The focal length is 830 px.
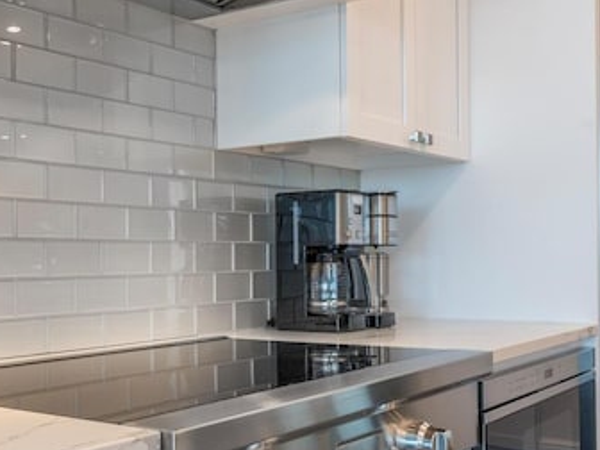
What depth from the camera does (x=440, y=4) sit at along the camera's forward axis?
2427 mm

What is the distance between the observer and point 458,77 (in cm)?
250

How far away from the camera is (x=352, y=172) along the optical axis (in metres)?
2.68

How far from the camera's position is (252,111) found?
6.79 ft

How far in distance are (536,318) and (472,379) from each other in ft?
2.72

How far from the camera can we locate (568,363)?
214cm

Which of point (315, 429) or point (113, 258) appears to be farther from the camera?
point (113, 258)

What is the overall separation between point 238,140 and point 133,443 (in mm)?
1294

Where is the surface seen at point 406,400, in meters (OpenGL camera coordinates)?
(0.18, -0.31, -1.43)

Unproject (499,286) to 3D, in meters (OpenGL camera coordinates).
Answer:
(0.60, -0.19, -2.48)

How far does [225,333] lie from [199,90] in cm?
62

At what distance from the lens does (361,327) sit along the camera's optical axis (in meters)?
2.14

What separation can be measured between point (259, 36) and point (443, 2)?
2.19 ft

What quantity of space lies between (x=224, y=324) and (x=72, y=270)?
0.52 meters

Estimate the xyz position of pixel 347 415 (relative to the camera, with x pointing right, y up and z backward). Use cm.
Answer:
(7, -29, -126)

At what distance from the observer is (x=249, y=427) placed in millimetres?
1052

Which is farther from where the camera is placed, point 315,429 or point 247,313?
point 247,313

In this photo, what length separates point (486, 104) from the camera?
254 centimetres

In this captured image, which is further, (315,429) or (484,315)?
(484,315)

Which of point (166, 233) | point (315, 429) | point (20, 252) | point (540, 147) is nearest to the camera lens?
point (315, 429)

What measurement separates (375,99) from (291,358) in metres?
0.74

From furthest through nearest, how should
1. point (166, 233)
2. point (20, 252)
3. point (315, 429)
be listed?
1. point (166, 233)
2. point (20, 252)
3. point (315, 429)

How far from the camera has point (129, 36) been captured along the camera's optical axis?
1871 mm
